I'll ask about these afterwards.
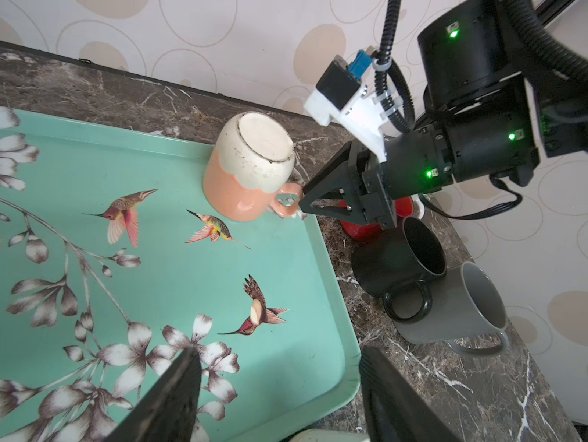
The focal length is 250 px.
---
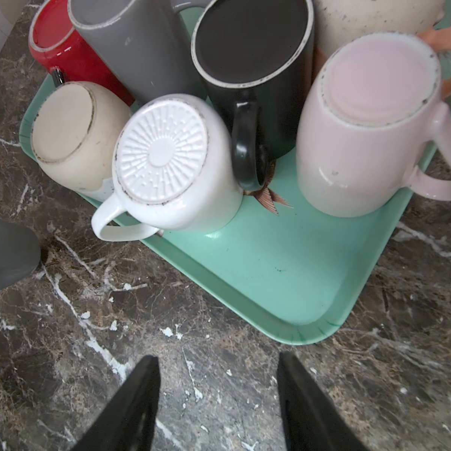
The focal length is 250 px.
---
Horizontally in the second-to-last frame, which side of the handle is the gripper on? left
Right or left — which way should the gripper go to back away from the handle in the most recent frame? left
